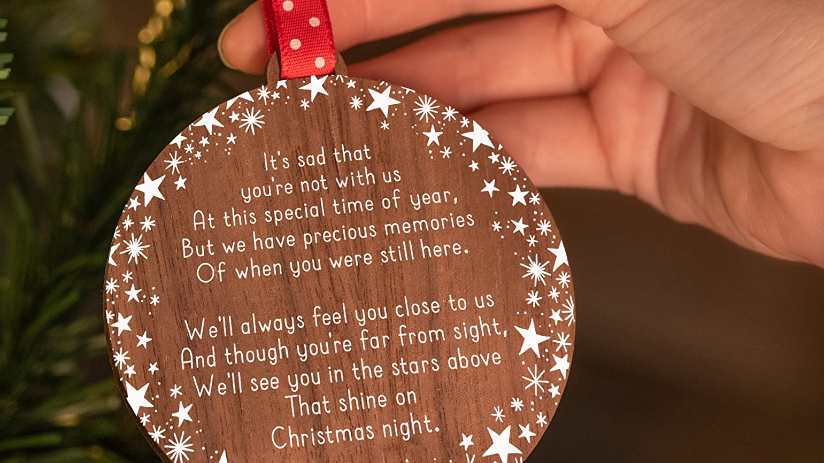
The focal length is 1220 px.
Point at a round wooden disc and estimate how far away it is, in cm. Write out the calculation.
Position in the image: (339, 309)
Edge pixels: (137, 190), (544, 427)
Apparent span = sqrt((544 - 137)^2 + (427 - 190)^2) = 471 px
Real span ≈ 9.9 cm
Distance from the camera = focal length * real span / apparent span = 1220 * 9.9 / 471 = 25.6 cm
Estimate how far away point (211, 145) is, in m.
0.258
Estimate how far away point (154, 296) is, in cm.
25.3
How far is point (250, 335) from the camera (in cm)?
25.3
